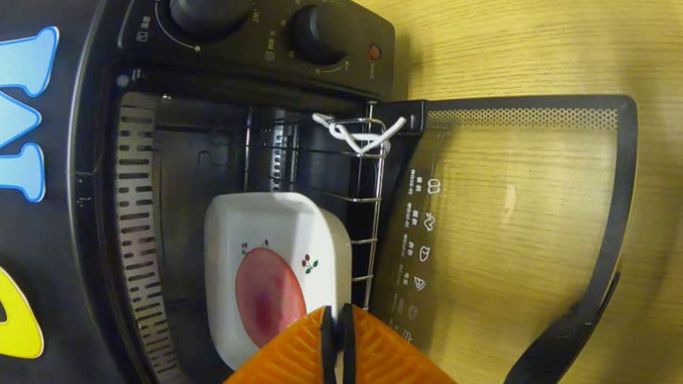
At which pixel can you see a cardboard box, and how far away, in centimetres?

I can't spot any cardboard box.

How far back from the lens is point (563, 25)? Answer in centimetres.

The depth is 12.0 cm.

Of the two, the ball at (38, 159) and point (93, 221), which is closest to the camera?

This image doesn't seem to have a ball in it.

